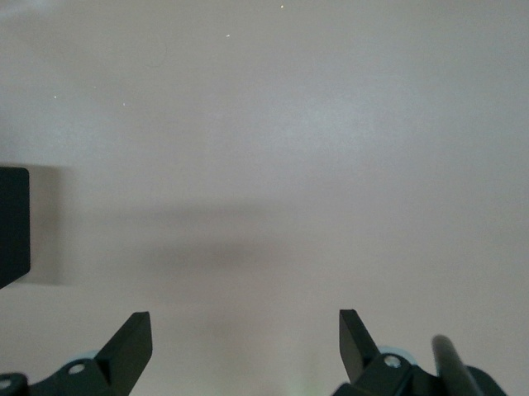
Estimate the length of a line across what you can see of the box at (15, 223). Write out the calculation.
Physical span ≈ 22.4 cm
Edge pixels: (15, 167), (15, 280)
Apparent span = 280 − 167 = 113 px
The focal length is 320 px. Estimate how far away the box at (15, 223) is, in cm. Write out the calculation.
Depth = focal length × physical span / apparent span = 320 × 22.4 / 113 = 63.4 cm
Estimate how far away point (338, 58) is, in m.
0.60
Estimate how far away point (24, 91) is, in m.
0.63
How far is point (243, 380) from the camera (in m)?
0.69
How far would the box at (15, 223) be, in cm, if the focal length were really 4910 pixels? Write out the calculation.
Depth = focal length × physical span / apparent span = 4910 × 22.4 / 113 = 973.3 cm
